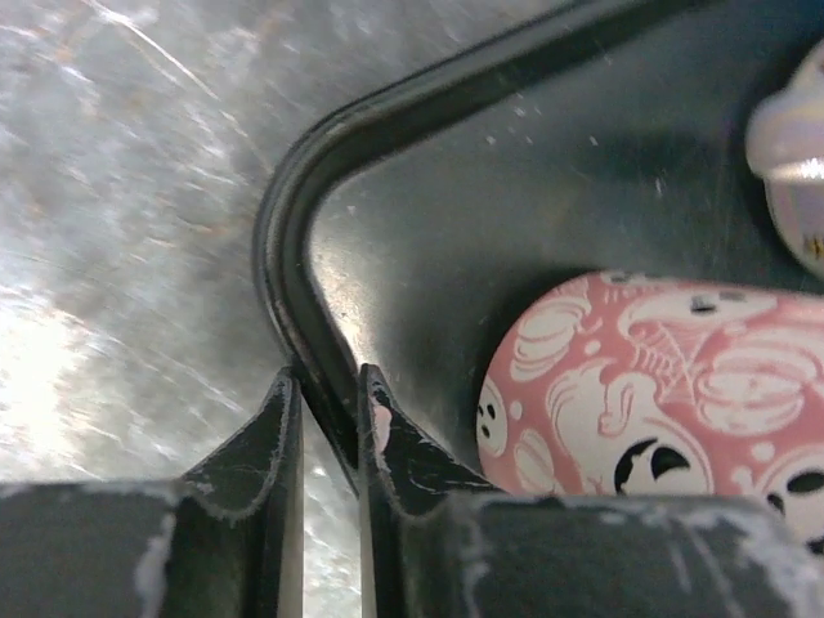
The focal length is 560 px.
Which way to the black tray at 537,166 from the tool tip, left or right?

right

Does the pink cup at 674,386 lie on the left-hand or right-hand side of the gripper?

right

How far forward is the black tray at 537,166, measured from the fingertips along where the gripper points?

0.055 m

